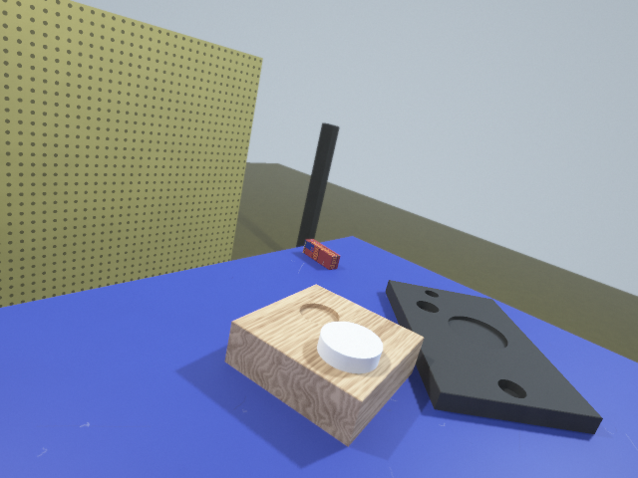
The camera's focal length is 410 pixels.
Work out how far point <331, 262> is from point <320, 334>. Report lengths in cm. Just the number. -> 21.8
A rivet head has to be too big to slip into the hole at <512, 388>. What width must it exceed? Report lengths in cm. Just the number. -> 2.1
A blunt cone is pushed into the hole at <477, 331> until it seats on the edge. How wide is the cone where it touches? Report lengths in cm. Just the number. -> 5.4
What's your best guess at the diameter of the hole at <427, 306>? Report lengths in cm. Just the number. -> 2.3
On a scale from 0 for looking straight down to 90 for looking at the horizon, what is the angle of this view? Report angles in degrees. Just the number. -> 72
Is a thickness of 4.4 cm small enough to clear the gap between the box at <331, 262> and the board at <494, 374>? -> Yes.
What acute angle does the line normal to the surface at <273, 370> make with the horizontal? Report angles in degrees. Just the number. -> 0
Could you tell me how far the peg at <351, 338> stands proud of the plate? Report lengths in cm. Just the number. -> 1.1
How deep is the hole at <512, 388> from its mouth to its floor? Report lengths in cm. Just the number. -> 0.7
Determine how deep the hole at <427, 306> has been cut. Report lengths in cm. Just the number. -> 0.8
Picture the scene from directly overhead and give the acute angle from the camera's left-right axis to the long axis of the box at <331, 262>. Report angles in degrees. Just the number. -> 51
